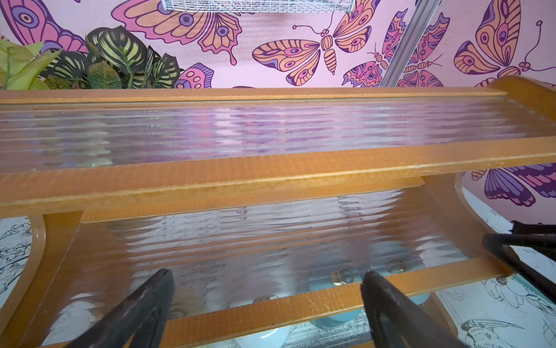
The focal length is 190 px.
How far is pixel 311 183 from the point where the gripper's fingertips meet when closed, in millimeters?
52

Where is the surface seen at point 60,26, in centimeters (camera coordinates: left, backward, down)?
(33.2, -30.8, -21.5)

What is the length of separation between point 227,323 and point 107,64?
354 millimetres

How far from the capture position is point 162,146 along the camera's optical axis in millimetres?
119

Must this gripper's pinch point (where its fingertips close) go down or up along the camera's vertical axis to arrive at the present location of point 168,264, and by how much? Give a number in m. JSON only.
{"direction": "down", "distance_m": 0.044}

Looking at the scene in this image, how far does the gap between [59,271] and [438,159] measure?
0.340 m

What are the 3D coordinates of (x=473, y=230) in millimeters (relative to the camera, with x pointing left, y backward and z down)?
(-260, -246, 72)

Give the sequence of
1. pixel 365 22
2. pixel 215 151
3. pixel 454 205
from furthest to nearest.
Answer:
1. pixel 365 22
2. pixel 454 205
3. pixel 215 151

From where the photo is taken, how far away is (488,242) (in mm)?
218

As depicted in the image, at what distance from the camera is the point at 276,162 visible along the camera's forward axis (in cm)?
11.1

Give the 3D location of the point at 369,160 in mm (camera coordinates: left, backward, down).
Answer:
(-61, -118, -6)

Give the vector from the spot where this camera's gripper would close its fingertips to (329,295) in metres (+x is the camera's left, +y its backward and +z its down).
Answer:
(-0.060, -0.096, 0.064)

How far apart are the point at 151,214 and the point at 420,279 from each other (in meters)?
0.314

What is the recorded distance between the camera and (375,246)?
0.786 ft

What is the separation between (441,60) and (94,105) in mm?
798

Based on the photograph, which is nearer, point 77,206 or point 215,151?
point 77,206

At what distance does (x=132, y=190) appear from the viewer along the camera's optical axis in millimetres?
90

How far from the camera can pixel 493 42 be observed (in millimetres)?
464

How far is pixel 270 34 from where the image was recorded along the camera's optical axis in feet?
1.480

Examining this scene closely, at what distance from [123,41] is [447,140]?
1.226 ft

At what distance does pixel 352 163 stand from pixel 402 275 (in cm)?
17.3

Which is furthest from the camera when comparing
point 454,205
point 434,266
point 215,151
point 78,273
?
point 454,205

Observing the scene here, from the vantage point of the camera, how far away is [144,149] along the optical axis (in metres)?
0.116

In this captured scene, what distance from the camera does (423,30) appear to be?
0.580 meters

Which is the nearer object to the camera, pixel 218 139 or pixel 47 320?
pixel 218 139

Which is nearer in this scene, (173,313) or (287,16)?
(173,313)

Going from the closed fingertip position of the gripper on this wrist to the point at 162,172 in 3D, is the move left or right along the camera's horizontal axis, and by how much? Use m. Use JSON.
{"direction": "left", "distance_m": 0.054}
